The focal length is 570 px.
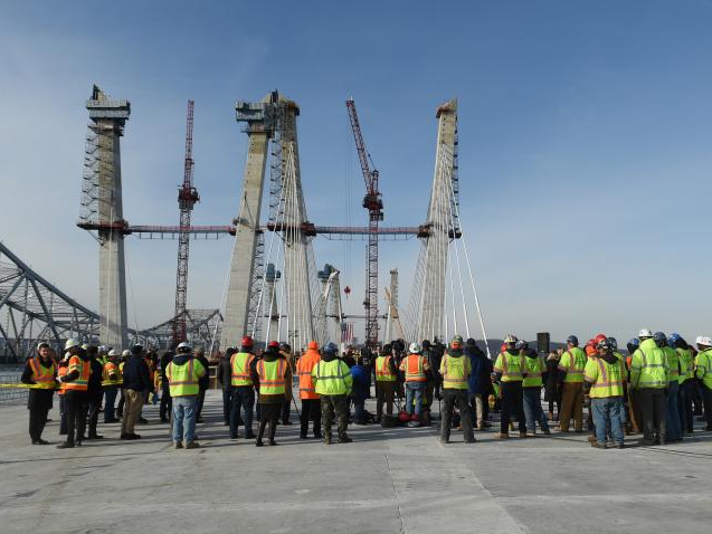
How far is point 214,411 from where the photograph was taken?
54.9 feet

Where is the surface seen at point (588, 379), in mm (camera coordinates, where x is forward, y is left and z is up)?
(9227, -3784, -1827)

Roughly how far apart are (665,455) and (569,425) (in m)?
3.42

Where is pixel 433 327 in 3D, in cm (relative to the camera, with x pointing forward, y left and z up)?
(4155, -561, -442)

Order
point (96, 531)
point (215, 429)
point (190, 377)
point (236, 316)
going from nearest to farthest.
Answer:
point (96, 531), point (190, 377), point (215, 429), point (236, 316)

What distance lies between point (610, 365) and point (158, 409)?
44.3ft

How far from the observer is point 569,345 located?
11.3m

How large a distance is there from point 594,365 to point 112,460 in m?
7.64

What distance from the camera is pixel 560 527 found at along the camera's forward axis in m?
4.77

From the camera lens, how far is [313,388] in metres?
11.0

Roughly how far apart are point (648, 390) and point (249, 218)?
118 feet

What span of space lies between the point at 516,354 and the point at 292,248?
105 feet

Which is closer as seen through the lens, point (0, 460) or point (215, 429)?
point (0, 460)

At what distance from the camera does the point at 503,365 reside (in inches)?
407

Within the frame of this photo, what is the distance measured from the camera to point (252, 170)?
4386 cm

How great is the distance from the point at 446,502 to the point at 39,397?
809cm

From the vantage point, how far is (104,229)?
52.7m

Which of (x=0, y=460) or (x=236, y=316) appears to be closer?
(x=0, y=460)

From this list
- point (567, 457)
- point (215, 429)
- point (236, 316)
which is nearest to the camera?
point (567, 457)

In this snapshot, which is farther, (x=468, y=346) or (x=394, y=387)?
(x=394, y=387)

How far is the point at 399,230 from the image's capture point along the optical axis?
6630cm

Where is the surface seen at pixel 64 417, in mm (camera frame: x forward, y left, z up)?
(10506, 5233, -2699)

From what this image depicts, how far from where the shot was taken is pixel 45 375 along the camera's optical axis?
415 inches
